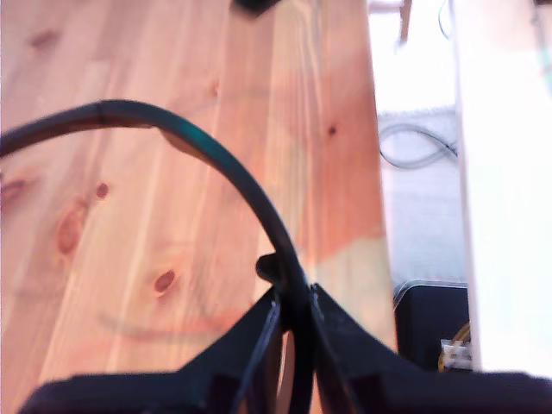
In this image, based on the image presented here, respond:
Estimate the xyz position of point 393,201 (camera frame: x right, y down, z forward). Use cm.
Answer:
(31.9, -3.0, 111.4)

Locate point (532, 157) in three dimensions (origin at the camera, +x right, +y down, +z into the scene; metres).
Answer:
(0.164, -0.036, 0.257)

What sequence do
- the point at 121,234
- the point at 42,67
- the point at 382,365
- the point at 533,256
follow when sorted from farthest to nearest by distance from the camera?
1. the point at 42,67
2. the point at 121,234
3. the point at 533,256
4. the point at 382,365

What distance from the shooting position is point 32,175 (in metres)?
0.34

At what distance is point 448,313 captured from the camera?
28.16 inches

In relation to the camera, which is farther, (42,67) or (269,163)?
(42,67)

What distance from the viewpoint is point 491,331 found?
21.4 centimetres

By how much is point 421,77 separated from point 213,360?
1.37 m

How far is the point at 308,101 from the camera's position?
32.6cm

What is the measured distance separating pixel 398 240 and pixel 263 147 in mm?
820

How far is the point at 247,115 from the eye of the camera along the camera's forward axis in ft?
1.09

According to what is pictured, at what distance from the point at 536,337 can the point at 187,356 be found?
201 mm

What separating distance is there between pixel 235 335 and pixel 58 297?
241 mm

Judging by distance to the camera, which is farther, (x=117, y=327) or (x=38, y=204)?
(x=38, y=204)

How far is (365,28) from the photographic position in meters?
0.35

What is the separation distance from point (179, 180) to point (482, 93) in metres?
0.24

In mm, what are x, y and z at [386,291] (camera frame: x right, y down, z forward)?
(65, 50, 243)

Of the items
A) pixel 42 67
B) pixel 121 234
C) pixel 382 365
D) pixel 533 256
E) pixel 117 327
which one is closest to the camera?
pixel 382 365

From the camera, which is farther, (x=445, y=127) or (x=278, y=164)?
(x=445, y=127)

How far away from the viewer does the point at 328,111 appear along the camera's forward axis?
317mm

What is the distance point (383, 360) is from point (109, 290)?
0.801 feet

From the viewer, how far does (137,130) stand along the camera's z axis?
0.34 metres

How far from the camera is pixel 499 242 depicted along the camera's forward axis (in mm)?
236
